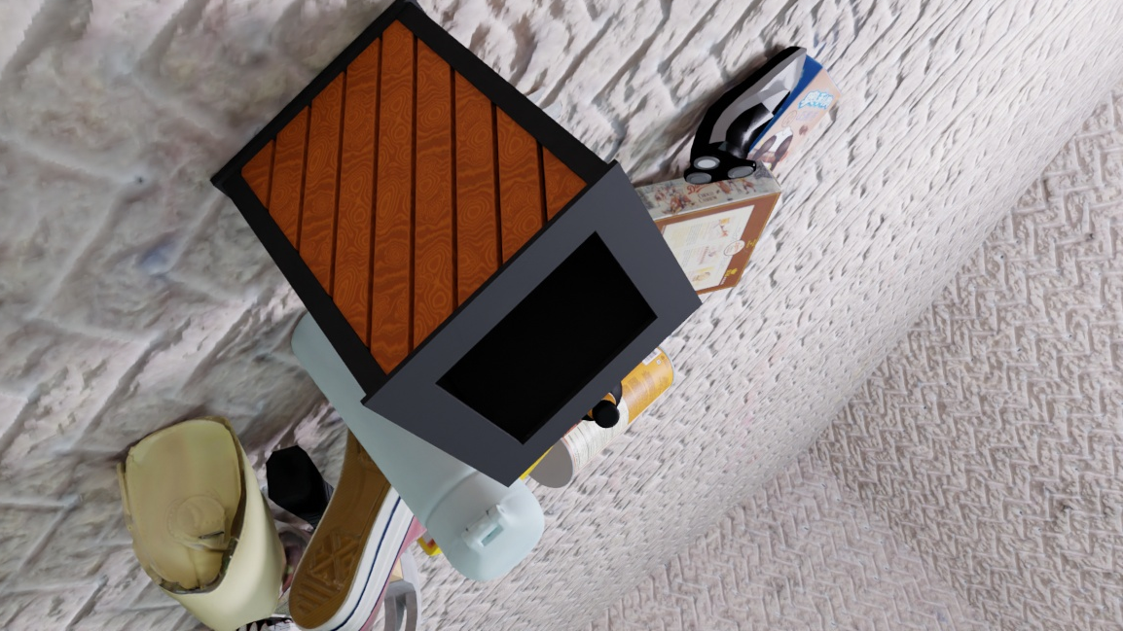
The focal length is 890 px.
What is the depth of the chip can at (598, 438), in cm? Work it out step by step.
Edge pixels: (540, 485), (670, 360)
Physical size across the line of sight ≈ 19.9 cm
Size in the image = √((670 − 540)² + (485 − 360)²) = 180 px
Distance from the camera = focal length × physical size ÷ size in the image = 890 × 19.9 ÷ 180 = 98.4 cm
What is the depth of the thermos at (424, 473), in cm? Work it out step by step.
Edge pixels: (294, 331), (522, 559)
Physical size across the line of sight ≈ 20.8 cm
Size in the image = √((522 − 294)² + (559 − 331)²) = 322 px
Distance from the camera = focal length × physical size ÷ size in the image = 890 × 20.8 ÷ 322 = 57.5 cm
